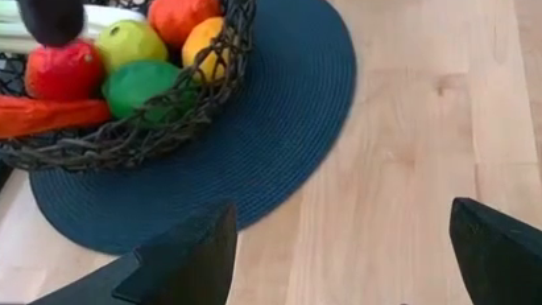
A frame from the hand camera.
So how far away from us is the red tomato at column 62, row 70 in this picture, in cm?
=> 40.8 centimeters
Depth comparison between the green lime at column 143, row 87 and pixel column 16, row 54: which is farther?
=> pixel column 16, row 54
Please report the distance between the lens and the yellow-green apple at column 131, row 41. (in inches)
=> 17.2 inches
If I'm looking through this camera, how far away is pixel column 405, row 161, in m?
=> 0.352 meters
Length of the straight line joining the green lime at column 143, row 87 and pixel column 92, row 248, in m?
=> 0.155 meters
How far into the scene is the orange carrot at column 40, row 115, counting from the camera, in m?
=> 0.405 meters
